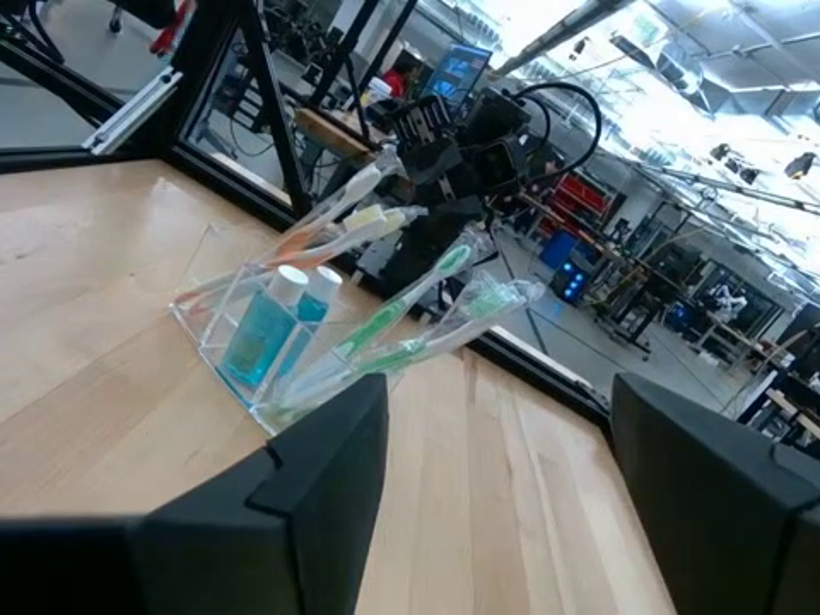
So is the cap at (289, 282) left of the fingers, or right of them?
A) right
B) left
B
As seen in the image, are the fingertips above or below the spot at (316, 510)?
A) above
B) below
A
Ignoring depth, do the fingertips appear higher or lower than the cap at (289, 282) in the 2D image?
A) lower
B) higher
A
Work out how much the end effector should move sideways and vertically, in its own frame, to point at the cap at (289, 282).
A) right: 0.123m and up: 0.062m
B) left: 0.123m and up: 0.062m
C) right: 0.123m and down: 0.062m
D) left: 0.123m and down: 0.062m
D
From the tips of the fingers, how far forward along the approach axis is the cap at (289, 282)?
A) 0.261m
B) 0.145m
A
